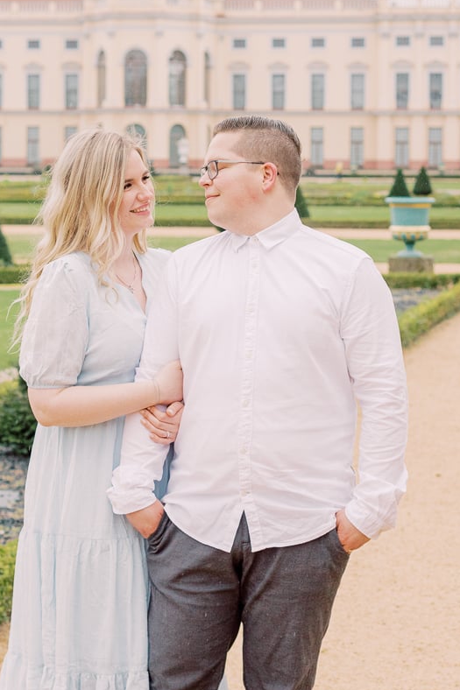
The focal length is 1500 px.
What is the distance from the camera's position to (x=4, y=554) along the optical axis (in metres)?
4.87

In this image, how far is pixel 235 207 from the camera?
2905 mm

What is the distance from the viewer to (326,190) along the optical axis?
35.3 m

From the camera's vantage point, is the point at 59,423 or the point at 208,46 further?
the point at 208,46

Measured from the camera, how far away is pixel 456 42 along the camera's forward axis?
60725mm

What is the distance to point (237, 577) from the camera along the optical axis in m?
2.97

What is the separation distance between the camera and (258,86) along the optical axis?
62.3 m

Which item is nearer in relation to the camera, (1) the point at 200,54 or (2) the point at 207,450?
(2) the point at 207,450

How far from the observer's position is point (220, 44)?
204 feet

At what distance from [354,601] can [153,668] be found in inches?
81.5

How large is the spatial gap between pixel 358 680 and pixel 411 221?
1638 centimetres

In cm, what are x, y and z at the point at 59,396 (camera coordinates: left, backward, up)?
(33, -295, -10)

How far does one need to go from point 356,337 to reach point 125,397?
0.46 meters

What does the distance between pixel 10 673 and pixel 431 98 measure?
59547mm

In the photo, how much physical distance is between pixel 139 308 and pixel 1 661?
1788 mm

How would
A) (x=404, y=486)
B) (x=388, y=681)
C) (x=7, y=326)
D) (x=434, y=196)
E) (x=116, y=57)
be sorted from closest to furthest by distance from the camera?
(x=404, y=486) < (x=388, y=681) < (x=7, y=326) < (x=434, y=196) < (x=116, y=57)

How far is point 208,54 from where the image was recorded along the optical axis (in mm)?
61512

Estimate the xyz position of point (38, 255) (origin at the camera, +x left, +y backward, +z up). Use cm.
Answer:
(39, -305, 18)

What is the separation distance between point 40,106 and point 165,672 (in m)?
62.0

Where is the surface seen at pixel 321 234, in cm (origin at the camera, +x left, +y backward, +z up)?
(-18, -297, 22)

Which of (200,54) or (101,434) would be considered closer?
(101,434)

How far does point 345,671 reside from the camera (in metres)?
4.30

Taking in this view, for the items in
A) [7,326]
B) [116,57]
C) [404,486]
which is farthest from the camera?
[116,57]
